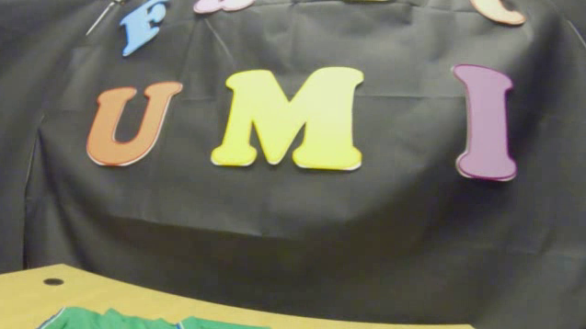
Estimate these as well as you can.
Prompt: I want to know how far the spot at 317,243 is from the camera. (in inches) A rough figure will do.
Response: 23

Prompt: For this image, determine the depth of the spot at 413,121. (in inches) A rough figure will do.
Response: 23

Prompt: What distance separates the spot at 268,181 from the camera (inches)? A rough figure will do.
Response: 25

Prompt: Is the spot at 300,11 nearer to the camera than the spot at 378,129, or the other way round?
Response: spot at 378,129

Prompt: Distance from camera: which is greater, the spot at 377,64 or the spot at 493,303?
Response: spot at 377,64

